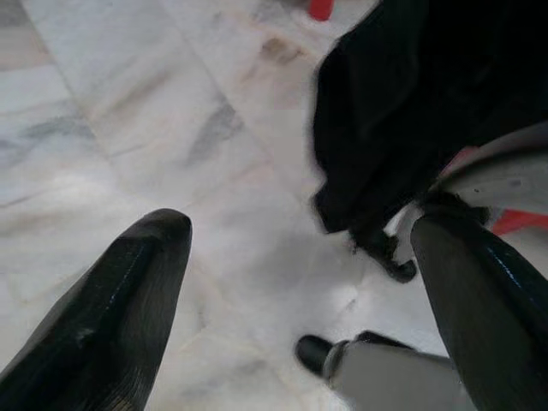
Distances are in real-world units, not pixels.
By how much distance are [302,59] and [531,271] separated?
927 millimetres

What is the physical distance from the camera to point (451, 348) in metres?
0.081

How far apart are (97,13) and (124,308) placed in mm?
1030

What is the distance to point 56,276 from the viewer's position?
2.101 ft

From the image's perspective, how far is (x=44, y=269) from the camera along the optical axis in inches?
25.23

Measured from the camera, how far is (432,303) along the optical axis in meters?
0.091

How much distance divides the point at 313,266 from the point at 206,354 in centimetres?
26.8

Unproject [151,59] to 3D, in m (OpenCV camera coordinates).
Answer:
(-0.298, -0.356, 0.830)

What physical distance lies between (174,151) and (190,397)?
1.607ft

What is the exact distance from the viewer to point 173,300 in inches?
3.44

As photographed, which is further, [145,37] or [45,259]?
[145,37]

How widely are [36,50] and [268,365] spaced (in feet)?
2.877

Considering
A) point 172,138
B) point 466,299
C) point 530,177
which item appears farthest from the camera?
point 172,138

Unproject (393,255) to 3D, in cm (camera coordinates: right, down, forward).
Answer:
(19.4, 8.1, 56.4)

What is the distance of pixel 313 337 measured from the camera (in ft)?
2.099

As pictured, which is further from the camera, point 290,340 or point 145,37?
point 145,37

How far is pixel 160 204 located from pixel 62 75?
39.6cm

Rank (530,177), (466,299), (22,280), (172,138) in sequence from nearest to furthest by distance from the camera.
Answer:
(466,299) → (530,177) → (22,280) → (172,138)

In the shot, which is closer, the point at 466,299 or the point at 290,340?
the point at 466,299

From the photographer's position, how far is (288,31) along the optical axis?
0.920 m

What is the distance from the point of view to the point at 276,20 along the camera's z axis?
92.1 centimetres

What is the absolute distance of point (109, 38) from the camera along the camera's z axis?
0.836 metres

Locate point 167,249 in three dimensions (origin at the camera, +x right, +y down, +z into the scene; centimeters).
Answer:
(-2.4, 1.0, 7.7)
